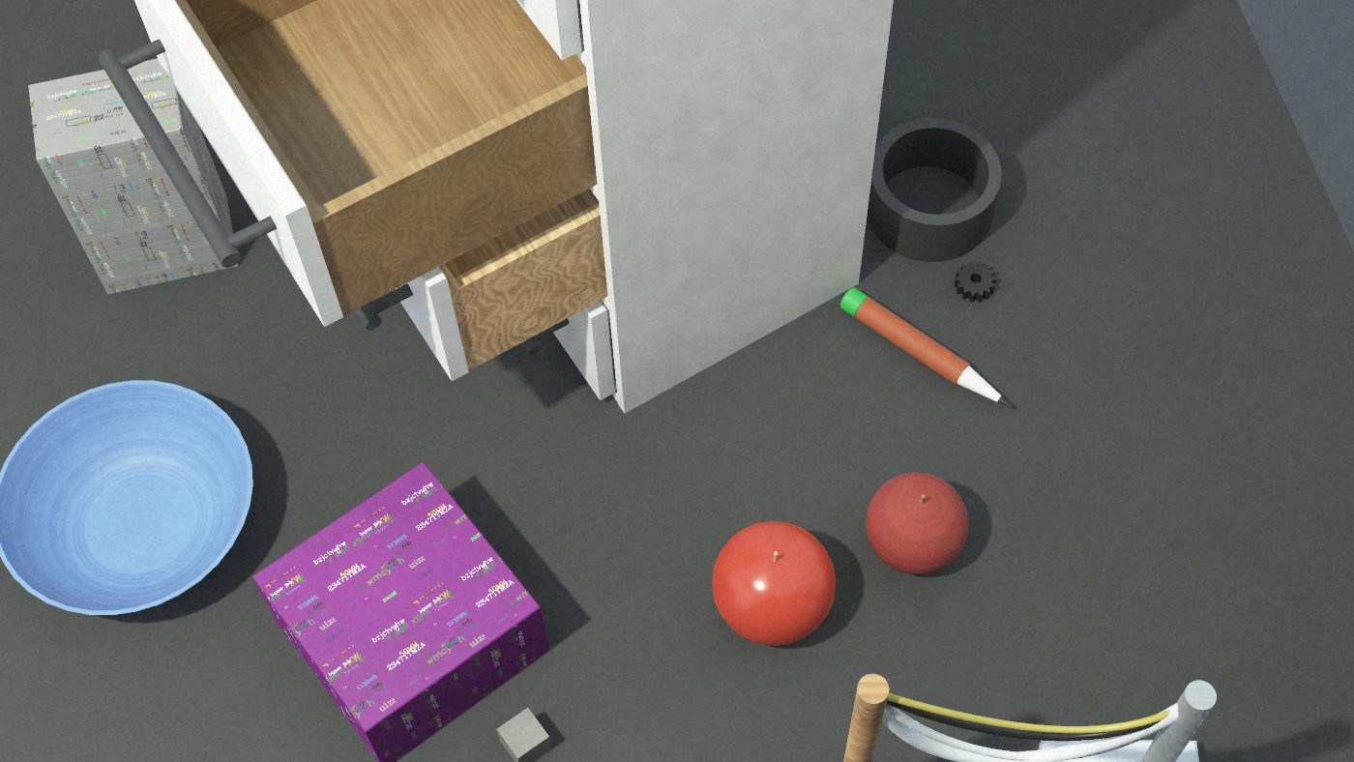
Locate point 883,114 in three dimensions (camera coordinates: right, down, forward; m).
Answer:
(0.157, -0.203, 1.449)

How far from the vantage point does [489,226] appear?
108.2 cm

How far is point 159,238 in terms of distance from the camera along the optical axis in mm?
1340

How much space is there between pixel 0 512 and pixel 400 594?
0.284m

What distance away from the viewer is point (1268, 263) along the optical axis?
4.520 ft

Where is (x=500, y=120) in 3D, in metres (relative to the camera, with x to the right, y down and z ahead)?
(-0.095, -0.140, 1.019)

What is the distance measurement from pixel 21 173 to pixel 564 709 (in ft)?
1.967

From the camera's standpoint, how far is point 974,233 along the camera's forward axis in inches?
53.83

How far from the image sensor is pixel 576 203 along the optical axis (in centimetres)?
125.0

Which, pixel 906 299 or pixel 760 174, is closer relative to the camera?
pixel 760 174

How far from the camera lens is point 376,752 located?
1.176 m

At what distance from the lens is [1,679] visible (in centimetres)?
124.0

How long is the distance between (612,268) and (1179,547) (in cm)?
42.9

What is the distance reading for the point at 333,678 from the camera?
115.8 cm

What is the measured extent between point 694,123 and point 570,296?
6.29 inches

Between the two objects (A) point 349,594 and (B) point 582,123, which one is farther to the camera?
(A) point 349,594

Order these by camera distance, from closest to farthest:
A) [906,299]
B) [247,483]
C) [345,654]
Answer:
[345,654]
[247,483]
[906,299]
